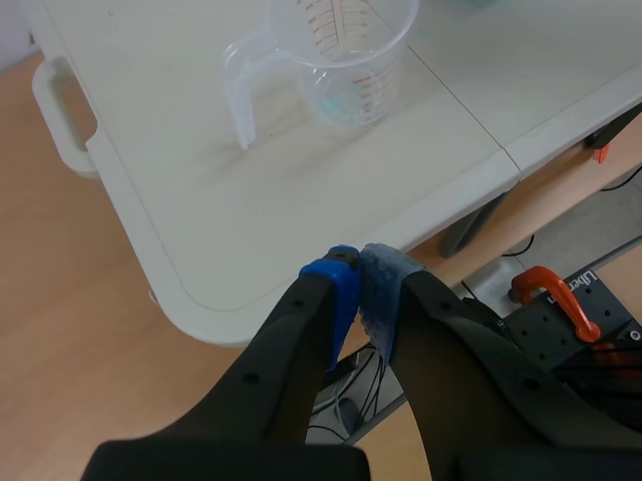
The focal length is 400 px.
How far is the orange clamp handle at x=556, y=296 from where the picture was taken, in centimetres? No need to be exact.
44 cm.

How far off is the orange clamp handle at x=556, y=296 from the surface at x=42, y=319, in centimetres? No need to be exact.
66 cm.

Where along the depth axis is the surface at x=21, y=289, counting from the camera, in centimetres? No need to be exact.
55 cm.

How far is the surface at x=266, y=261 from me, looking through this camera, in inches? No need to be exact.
11 in.

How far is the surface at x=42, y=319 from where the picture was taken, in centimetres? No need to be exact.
54 cm.

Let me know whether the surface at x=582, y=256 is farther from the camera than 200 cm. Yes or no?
No.

